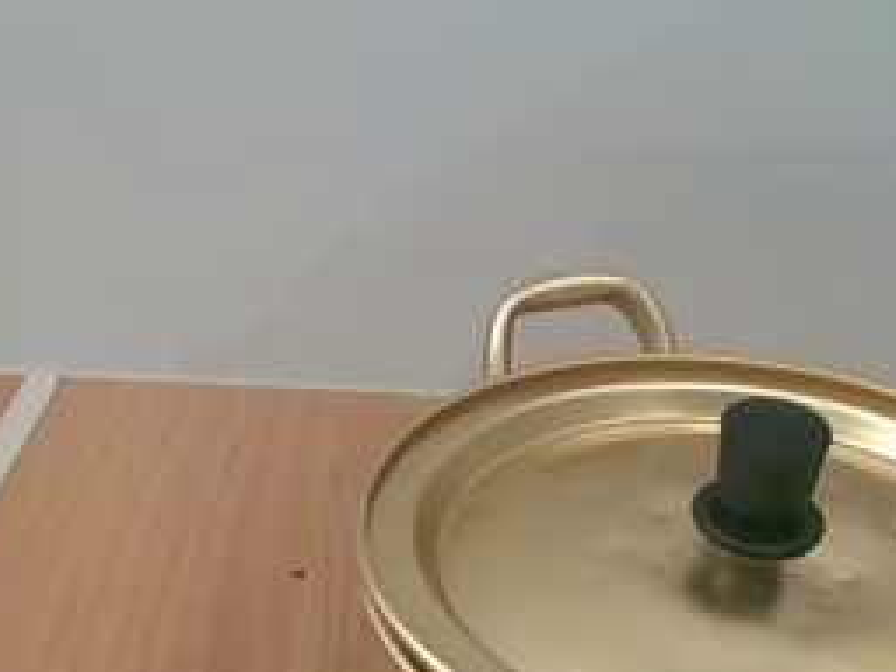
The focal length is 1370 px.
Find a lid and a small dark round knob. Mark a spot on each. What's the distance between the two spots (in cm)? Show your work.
Lid: at (824, 596), depth ≈ 26.9 cm
Small dark round knob: at (761, 516), depth ≈ 27.7 cm
Offset in the image plane ≈ 1.9 cm
Depth offset = 27.7 - 26.9 = 0.8 cm
Total distance = sqrt(offset in the image plane^2 + depth offset^2) = sqrt(1.9^2 + 0.8^2) = 2.1 cm
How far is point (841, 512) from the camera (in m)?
0.301
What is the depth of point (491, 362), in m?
0.356
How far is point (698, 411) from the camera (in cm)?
34.5
